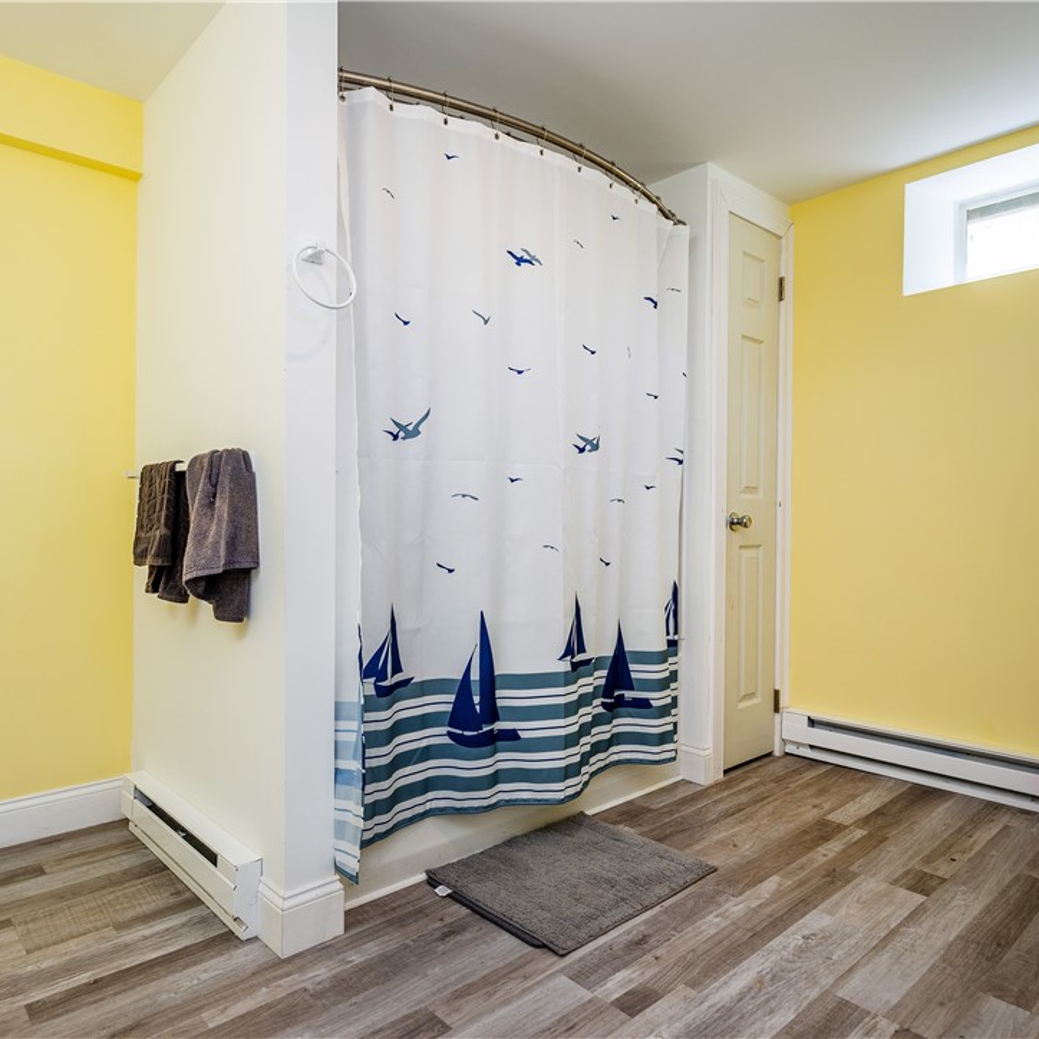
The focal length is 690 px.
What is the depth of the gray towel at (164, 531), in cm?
185.5
